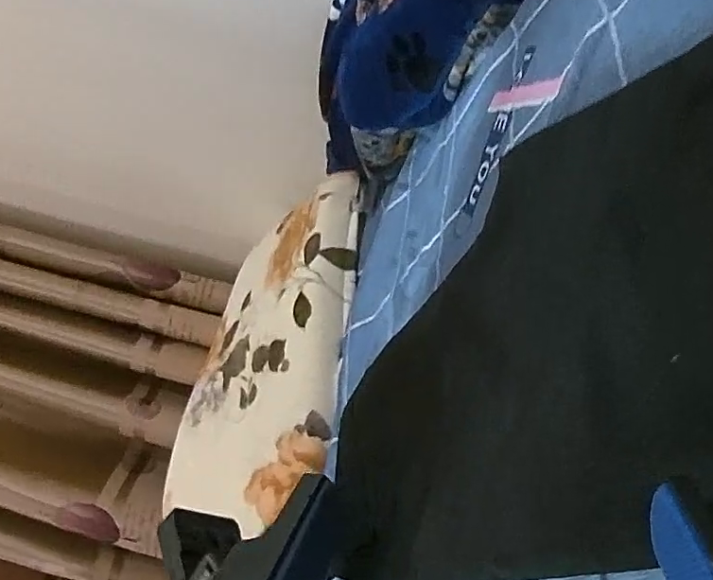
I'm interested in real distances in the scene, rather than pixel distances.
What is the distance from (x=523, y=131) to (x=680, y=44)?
0.161m

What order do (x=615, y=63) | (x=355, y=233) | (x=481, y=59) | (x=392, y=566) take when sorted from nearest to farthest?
(x=615, y=63)
(x=392, y=566)
(x=481, y=59)
(x=355, y=233)

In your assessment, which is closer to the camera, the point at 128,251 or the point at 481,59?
the point at 481,59

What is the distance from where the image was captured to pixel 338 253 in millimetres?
847

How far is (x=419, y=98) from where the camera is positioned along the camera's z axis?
1.923 ft

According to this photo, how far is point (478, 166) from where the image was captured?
17.79 inches

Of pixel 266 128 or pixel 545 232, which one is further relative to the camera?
pixel 266 128

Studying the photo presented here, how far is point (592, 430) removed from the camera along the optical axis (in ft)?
0.677

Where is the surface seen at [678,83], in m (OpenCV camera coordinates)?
(0.120, -0.084, 0.192)

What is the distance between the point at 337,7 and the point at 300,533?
0.732m

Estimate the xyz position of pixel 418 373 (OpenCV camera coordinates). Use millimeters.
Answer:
(42, 57, 396)

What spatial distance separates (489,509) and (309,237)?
25.57 inches

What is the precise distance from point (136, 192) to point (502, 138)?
908 millimetres

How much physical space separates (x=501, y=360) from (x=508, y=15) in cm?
33.4

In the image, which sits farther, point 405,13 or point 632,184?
point 405,13

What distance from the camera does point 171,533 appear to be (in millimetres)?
445

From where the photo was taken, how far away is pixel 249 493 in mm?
781

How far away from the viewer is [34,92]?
0.911 m

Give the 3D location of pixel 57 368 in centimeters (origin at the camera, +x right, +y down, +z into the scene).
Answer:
(-63.1, 14.4, 109.3)

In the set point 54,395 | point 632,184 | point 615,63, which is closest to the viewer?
point 632,184

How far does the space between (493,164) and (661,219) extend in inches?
9.30

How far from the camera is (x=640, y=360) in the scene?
0.189 meters

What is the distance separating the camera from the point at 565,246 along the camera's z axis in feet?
0.835
